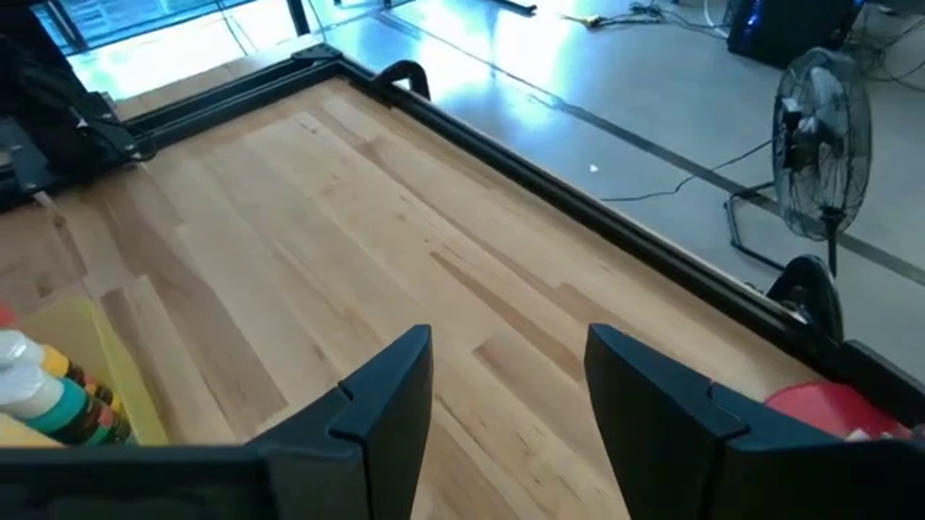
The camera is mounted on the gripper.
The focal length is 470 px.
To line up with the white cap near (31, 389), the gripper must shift left.
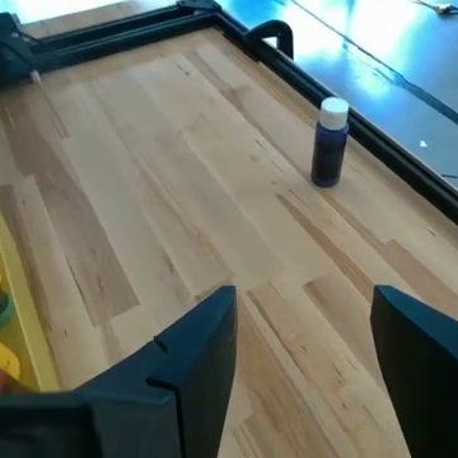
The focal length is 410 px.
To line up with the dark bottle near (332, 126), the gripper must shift right.
